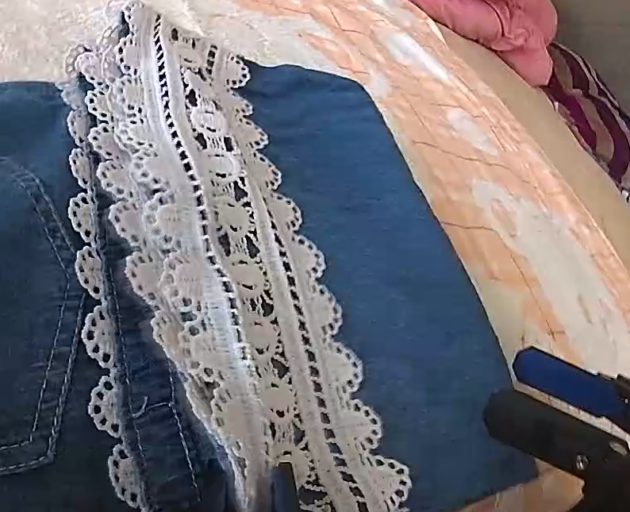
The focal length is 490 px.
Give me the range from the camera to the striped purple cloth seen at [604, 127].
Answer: 108.8 centimetres
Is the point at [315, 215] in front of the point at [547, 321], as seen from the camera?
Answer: yes
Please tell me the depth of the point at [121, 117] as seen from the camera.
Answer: 14.9 centimetres
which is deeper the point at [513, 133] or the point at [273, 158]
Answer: the point at [513, 133]
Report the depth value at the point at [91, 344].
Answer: 11.3 centimetres
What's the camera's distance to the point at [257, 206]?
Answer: 16.3 centimetres
